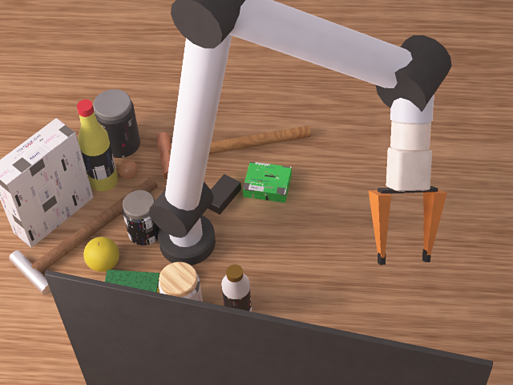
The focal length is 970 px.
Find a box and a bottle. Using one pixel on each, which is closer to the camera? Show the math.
Box: at (267, 182), depth ≈ 198.6 cm
Bottle: at (236, 289), depth ≈ 174.5 cm
Compare the depths: 174.5 < 198.6
Closer: bottle
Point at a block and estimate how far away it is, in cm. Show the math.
Pixel: (224, 193)
Edges: (209, 208), (234, 179)
Span in pixels = √((234 - 209)² + (208 - 179)²) = 38 px
Physical span ≈ 8.2 cm
Depth = focal length · physical span / span in pixels = 970 · 8.2 / 38 = 209.3 cm
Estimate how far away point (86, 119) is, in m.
1.868
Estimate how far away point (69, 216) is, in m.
1.982
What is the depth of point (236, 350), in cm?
132.7
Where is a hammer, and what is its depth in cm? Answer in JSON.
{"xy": [70, 243], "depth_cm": 191.6}
